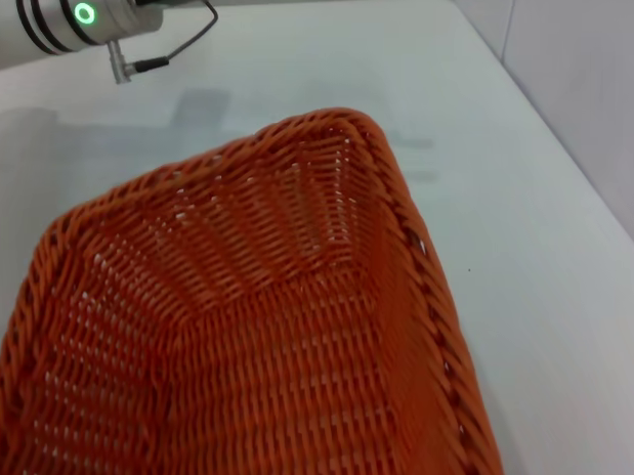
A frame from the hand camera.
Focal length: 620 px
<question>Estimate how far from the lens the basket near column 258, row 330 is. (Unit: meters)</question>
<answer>About 0.378 m.</answer>
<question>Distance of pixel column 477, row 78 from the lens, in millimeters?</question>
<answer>About 621 mm.</answer>
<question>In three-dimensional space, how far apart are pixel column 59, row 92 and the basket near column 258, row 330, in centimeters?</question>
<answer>About 36.5 cm.</answer>
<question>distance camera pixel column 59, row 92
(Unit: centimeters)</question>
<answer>About 60.3 cm.</answer>
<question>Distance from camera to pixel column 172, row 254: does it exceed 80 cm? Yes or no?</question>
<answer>No.</answer>
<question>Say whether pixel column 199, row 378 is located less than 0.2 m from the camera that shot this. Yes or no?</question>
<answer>No.</answer>
